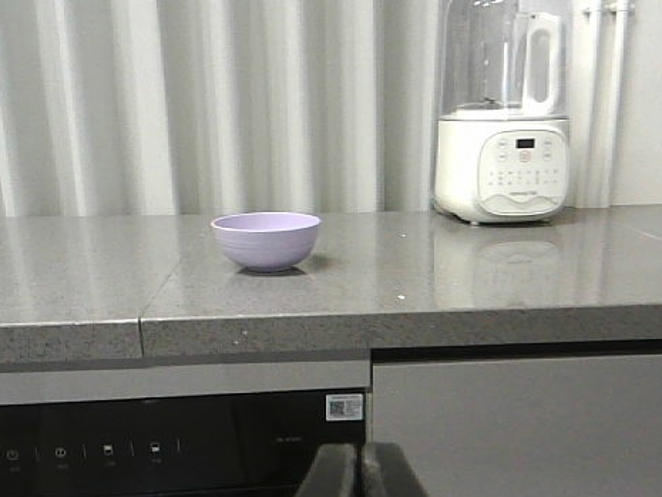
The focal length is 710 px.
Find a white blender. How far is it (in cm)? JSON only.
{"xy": [501, 163], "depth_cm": 108.3}
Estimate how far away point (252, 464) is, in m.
0.754
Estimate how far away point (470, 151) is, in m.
1.095
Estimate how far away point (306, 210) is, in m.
1.296
